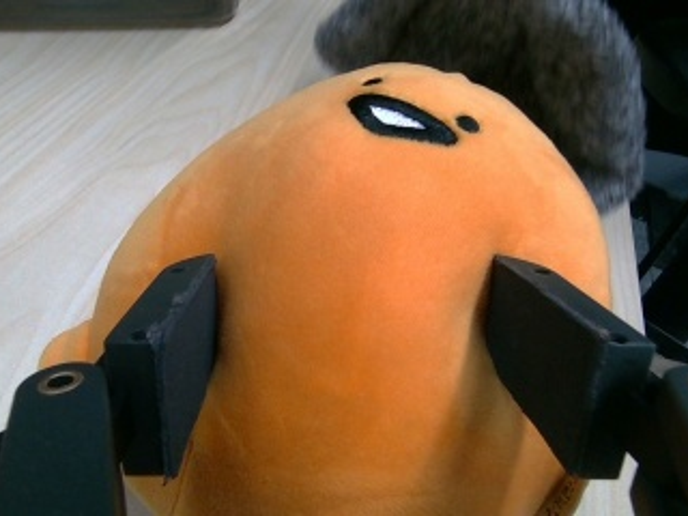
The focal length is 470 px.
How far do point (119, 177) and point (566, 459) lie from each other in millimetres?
207

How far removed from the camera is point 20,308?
0.164 meters

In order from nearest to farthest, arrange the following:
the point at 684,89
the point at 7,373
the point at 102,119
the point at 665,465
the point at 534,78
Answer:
the point at 665,465
the point at 7,373
the point at 534,78
the point at 102,119
the point at 684,89

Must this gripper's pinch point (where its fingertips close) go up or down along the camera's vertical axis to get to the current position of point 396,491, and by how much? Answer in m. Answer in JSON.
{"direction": "down", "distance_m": 0.030}

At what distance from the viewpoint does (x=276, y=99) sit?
267 mm

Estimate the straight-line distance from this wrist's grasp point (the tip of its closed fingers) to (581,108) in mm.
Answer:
144

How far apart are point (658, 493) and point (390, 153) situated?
0.063 metres

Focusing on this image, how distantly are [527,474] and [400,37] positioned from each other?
0.194 m

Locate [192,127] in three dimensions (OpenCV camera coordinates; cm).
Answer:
(-8.0, -6.8, 24.0)

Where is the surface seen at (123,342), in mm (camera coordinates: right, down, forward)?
(-30, 12, 61)

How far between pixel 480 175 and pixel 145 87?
0.742ft

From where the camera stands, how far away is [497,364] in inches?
3.31

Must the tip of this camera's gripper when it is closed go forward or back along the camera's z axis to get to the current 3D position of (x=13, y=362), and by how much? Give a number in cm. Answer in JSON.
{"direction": "forward", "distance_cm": 3.9}

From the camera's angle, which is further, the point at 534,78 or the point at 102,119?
the point at 102,119

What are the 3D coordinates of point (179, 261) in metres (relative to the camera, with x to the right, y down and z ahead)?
(-0.031, 0.001, 0.086)

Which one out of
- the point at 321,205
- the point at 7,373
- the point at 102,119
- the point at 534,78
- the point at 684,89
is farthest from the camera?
the point at 684,89

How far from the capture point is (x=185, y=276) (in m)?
0.080

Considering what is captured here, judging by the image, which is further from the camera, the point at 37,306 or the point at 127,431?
the point at 37,306

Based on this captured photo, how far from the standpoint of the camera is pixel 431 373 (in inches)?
3.05

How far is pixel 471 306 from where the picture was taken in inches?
3.28

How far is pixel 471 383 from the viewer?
0.266ft

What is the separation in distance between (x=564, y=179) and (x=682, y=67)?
0.234 metres

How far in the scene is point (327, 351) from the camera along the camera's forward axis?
0.248 ft

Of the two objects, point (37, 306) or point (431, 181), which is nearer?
point (431, 181)

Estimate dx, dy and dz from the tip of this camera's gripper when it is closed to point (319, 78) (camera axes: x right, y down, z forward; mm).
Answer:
(-17, -119, 174)

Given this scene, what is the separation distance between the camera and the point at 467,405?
8.0 cm
